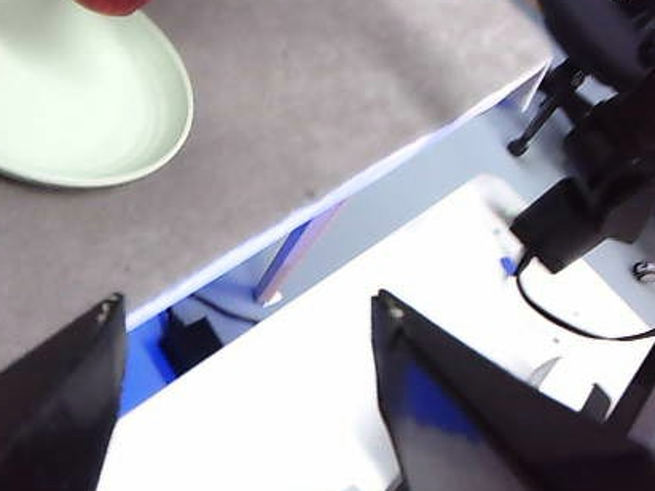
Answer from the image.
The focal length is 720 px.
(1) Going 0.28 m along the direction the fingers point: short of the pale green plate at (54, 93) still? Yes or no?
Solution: Yes
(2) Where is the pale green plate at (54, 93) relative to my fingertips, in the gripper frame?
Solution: Left by 12.8 cm, down by 4.7 cm, forward by 35.5 cm
